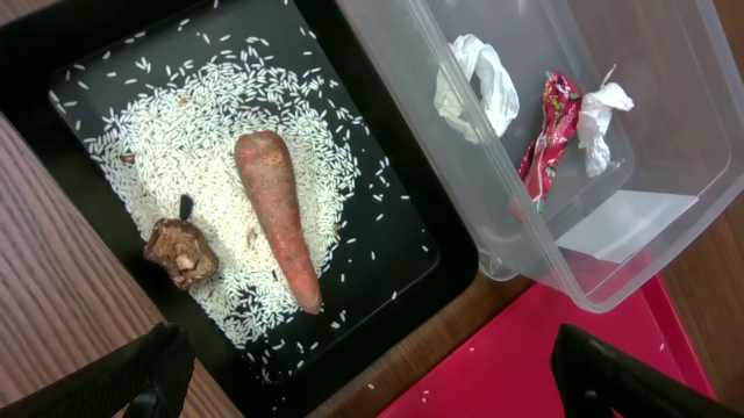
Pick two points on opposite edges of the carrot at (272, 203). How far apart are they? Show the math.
Physical size ≈ 10.9 cm
Opposite edges: (257, 132), (293, 294)
Apparent size = √((293 - 257)² + (294 - 132)²) = 166 px
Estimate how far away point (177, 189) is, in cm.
24.3
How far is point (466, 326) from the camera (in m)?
0.315
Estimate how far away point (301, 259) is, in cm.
24.7
